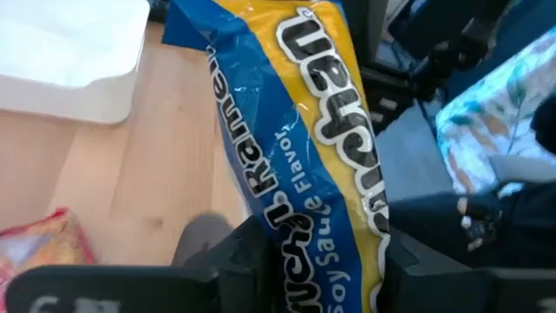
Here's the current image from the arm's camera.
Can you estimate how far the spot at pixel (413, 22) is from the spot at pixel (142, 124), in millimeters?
Roughly 2968 mm.
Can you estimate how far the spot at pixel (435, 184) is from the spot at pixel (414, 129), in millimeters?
Roughly 504 mm.
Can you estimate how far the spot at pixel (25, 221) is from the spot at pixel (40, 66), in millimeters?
Roughly 182 mm.
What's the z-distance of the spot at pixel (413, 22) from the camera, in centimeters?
Roughly 261.6 cm.
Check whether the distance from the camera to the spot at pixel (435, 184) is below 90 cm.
Nope.
